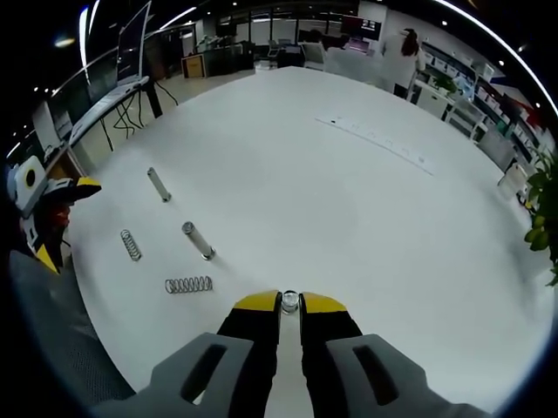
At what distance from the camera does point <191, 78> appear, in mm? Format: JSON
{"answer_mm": 3681}
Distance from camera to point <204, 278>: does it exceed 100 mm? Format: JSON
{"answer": true}
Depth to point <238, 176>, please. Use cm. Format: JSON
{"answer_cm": 26.1}
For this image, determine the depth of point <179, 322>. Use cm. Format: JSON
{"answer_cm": 14.2}
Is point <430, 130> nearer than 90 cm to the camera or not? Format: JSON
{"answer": true}
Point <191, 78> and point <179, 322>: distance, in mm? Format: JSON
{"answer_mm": 5875}
